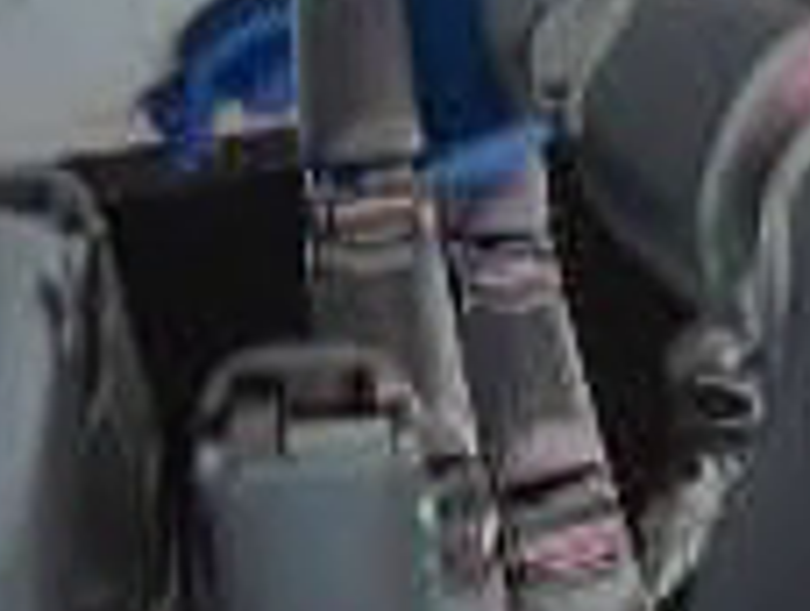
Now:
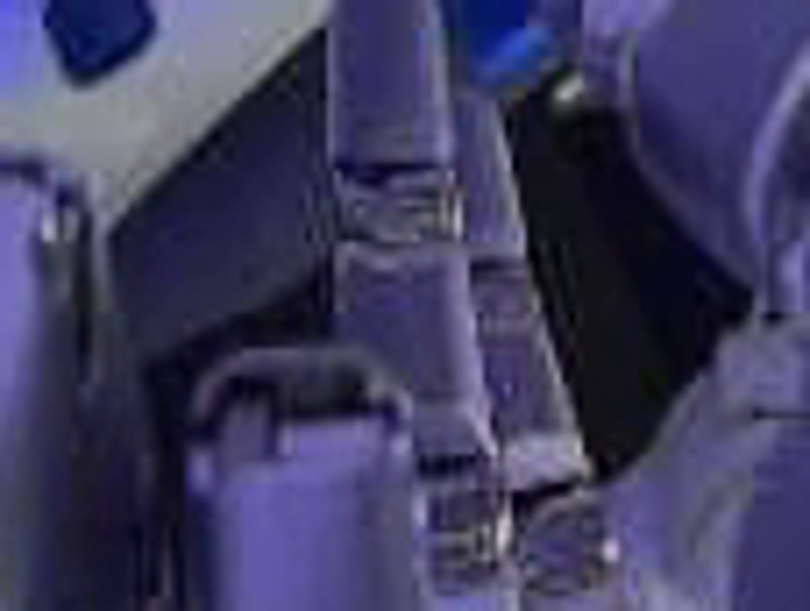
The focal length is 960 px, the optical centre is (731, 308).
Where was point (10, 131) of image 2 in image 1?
out of view
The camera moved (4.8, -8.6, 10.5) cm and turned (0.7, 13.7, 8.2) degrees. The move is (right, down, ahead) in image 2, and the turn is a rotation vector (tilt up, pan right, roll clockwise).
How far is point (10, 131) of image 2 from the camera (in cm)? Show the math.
Match in image 1: out of view, so can't triangulate
Estimated depth ≈ 14.1 cm
